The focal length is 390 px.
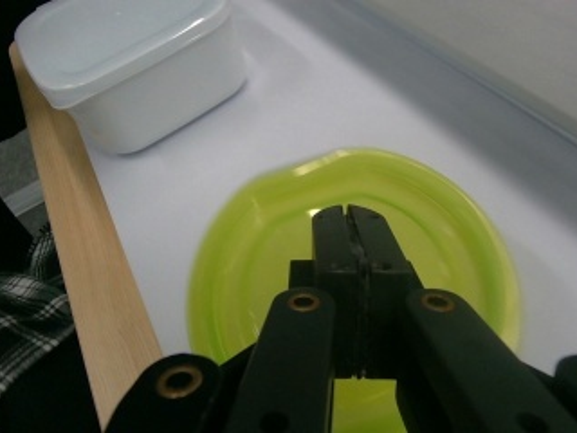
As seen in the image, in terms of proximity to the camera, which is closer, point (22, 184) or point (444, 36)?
point (444, 36)

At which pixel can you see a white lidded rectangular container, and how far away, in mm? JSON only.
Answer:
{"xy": [136, 62], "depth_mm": 224}

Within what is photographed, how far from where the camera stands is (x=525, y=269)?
0.177m

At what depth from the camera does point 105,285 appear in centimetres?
24.1

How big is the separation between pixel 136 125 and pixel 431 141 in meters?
0.184

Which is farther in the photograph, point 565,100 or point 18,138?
point 18,138

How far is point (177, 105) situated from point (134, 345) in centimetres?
14.9

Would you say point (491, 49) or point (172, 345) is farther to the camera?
point (491, 49)

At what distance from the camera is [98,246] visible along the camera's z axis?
258 millimetres

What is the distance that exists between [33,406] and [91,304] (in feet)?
0.238

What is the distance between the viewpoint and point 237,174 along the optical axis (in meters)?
0.247

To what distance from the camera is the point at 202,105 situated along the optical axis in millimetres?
272

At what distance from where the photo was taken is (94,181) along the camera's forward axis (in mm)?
289

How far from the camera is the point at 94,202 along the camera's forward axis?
0.911ft

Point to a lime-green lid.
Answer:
(291,244)

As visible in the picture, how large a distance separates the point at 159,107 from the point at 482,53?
206 millimetres

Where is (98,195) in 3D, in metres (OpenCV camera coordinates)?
(-0.132, -0.014, 0.280)

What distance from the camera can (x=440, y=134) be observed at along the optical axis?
0.230 m

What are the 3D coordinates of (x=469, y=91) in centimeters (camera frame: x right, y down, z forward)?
(11.6, -8.0, 24.3)
